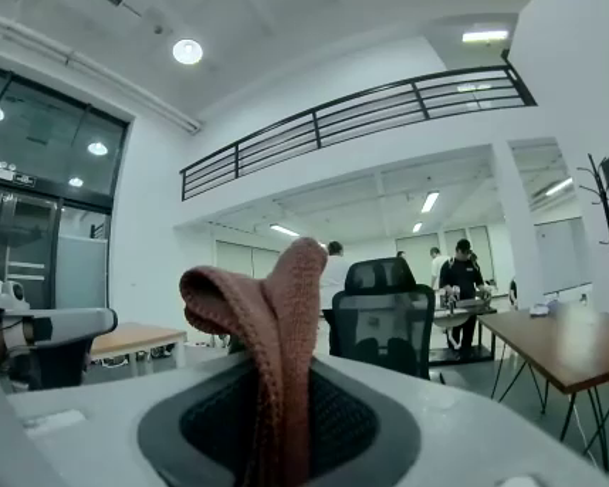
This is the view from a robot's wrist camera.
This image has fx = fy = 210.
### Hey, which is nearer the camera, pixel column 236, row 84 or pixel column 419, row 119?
pixel column 419, row 119

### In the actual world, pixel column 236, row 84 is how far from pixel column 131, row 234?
3.50 meters

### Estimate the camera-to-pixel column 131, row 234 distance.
3.04 meters

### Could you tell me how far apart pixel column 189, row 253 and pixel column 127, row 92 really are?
3.50 meters

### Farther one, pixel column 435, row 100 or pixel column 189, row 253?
pixel column 189, row 253

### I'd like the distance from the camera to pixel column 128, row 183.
3.04 meters

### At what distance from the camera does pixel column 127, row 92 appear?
2.81 meters

